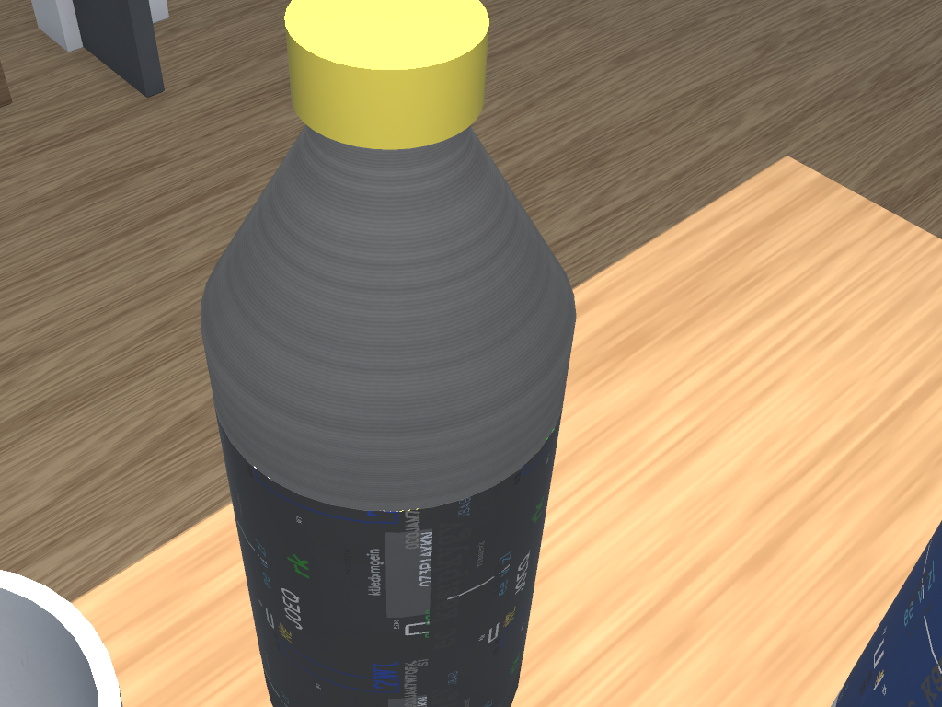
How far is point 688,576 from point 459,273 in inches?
6.81

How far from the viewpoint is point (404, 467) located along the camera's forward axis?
0.178m

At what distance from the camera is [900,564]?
0.316 meters

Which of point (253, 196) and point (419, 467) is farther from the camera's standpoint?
point (253, 196)

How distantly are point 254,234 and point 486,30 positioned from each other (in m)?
0.052

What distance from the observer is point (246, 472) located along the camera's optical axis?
19.6 centimetres

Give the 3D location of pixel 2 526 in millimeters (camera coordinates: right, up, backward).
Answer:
(-518, -191, -1179)

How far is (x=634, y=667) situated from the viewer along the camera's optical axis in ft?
0.946

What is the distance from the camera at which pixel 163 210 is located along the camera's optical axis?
1586mm

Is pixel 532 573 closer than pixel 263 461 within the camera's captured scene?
No

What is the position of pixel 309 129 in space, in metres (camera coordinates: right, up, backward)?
(-0.025, 0.035, -0.165)

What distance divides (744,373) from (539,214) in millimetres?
1269

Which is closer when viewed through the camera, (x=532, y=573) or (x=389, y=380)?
(x=389, y=380)

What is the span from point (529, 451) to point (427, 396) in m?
0.030

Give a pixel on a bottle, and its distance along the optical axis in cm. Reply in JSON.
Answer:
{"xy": [388, 373], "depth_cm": 17.0}

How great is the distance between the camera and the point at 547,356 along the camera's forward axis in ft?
0.604

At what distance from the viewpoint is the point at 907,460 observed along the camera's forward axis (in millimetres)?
345

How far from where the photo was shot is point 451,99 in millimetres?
154
